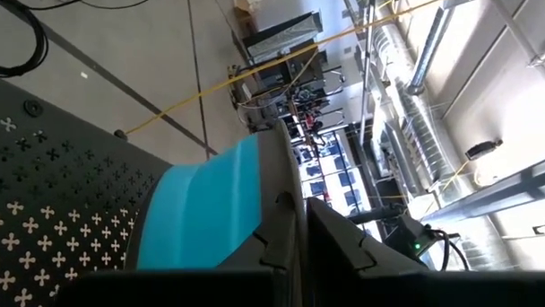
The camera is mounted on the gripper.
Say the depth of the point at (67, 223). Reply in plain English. The point at (67, 223) sits 157 millimeters from the camera.
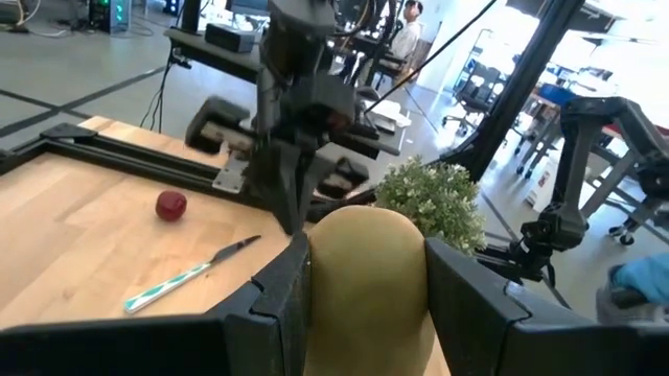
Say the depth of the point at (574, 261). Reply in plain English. The point at (574, 261) sits 2882 millimeters from the camera.
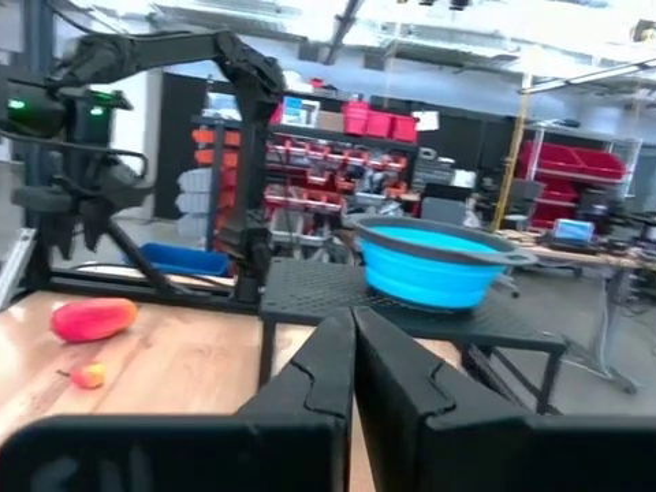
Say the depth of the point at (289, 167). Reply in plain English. The point at (289, 167) sits 2695 millimeters from the camera.
